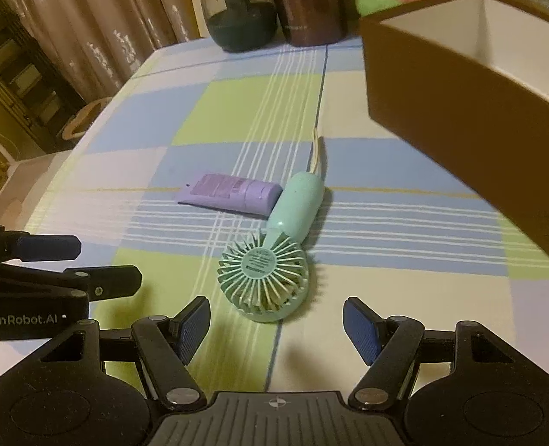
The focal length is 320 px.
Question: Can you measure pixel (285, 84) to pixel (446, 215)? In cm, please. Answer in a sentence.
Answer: The vector from pixel (285, 84) to pixel (446, 215) has a length of 27.7 centimetres.

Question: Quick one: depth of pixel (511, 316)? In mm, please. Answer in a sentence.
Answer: Pixel (511, 316) has a depth from the camera of 178 millimetres.

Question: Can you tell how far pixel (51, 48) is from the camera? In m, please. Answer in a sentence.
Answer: The range from the camera to pixel (51, 48) is 1.460 metres.

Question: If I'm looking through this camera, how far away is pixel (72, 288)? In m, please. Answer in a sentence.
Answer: The distance from the camera to pixel (72, 288) is 0.126 metres.

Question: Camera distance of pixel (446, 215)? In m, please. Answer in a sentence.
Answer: Seen from the camera, pixel (446, 215) lies at a depth of 0.240 metres.

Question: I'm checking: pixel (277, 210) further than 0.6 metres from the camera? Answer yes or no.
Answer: no

